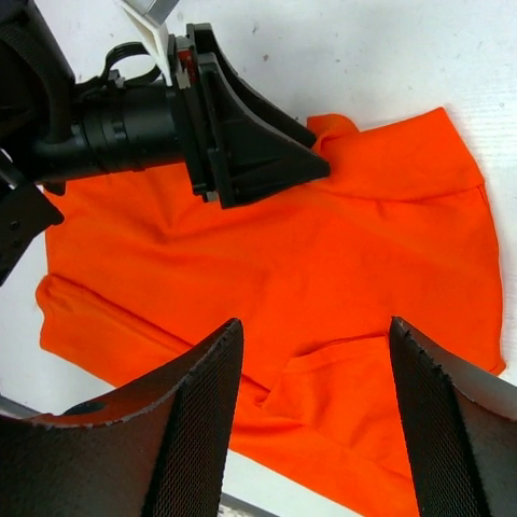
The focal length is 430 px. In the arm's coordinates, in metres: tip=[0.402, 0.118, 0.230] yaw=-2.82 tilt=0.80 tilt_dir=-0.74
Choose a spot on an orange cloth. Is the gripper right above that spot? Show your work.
Orange cloth: at (361, 247)
Where the gripper would land: (441, 241)
Error right in the image ≈ -0.068 m
Error up in the image ≈ -0.010 m
Image right, in the arm's axes = (cos(yaw), sin(yaw)) = (cos(-2.82), sin(-2.82)) = (-0.949, -0.316)
Image up, in the arm's axes = (-sin(yaw), cos(yaw)) = (0.316, -0.949)
Move = error right × image right + error up × image up = -0.068 × (-0.949, -0.316) + (-0.010) × (0.316, -0.949) = (0.061, 0.031) m
Target = tip + move = (0.402, 0.118) + (0.061, 0.031) = (0.463, 0.149) m
Length of the move = √(0.061² + 0.031²) = 0.068 m
Lined up (within 0.02 m)? 0.068 ≥ 0.02, so no
